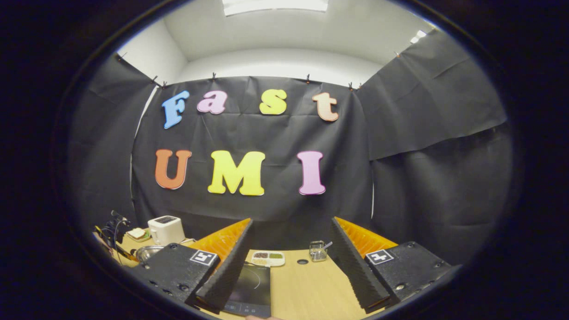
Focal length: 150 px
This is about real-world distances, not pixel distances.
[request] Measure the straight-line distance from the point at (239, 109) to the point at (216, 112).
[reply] 0.179 metres
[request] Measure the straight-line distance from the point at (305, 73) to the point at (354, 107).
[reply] 0.596 metres
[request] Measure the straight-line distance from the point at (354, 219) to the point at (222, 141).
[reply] 1.060 metres
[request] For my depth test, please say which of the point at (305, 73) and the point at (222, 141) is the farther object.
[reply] The point at (305, 73)
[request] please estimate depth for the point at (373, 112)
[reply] 0.907 metres
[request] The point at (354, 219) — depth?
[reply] 0.843 metres
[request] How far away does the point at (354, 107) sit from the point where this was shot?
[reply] 1.064 metres
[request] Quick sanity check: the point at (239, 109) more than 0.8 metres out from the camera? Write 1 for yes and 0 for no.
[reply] 1
